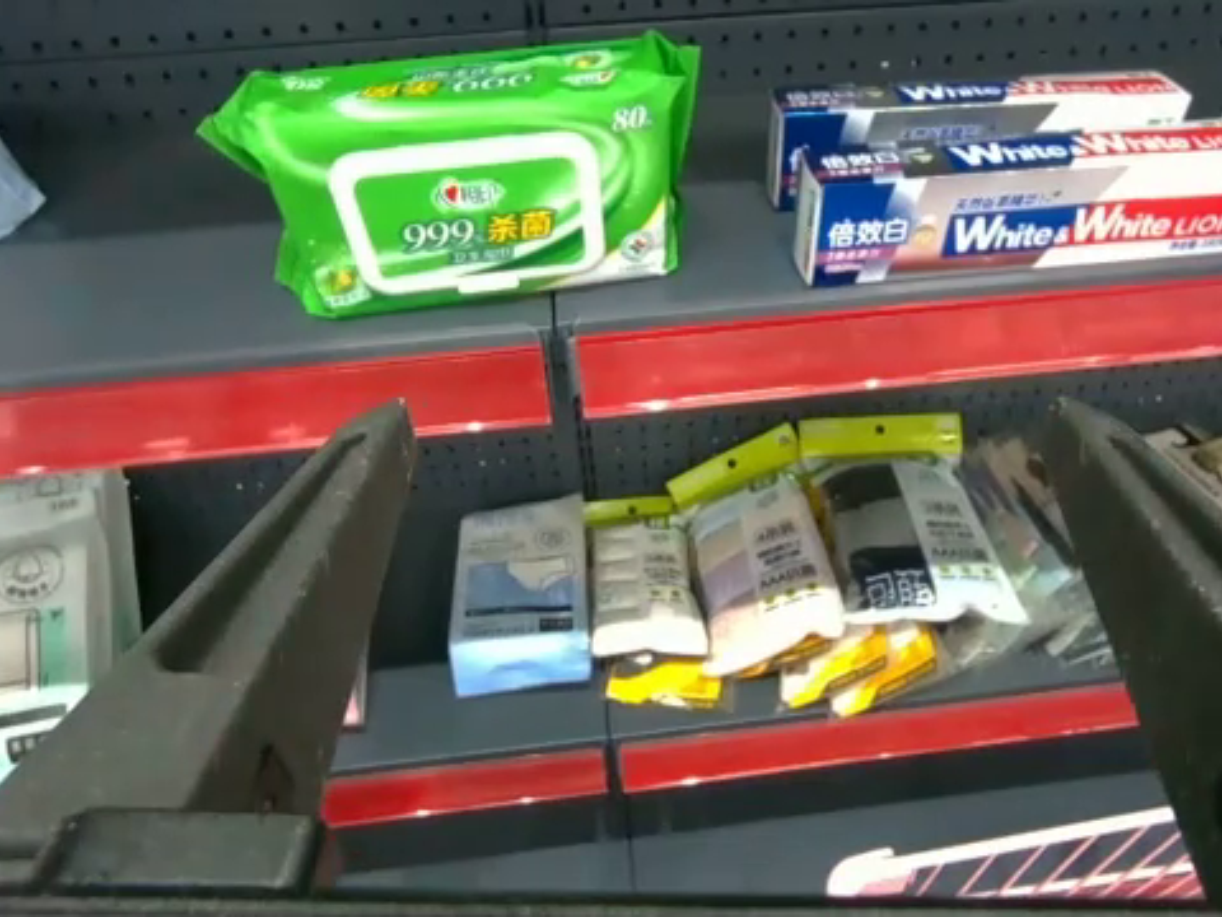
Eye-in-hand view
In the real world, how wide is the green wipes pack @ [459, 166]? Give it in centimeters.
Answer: Approximately 11.4cm
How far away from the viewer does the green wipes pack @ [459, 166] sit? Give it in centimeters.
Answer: Approximately 36.9cm
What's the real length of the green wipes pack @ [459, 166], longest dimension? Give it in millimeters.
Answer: Approximately 189mm
